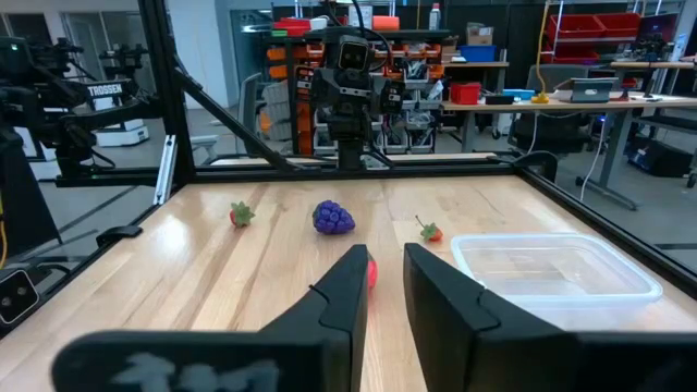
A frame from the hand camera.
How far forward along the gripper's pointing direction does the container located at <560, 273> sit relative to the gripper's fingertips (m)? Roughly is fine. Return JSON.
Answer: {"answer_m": 0.27}
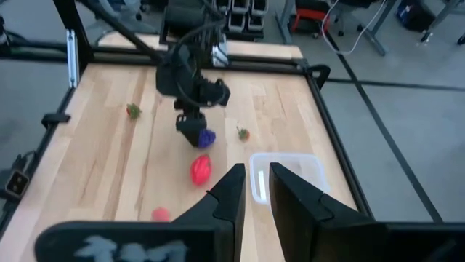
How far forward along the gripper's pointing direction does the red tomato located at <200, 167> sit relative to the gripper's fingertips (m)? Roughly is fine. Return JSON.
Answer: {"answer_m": 0.36}
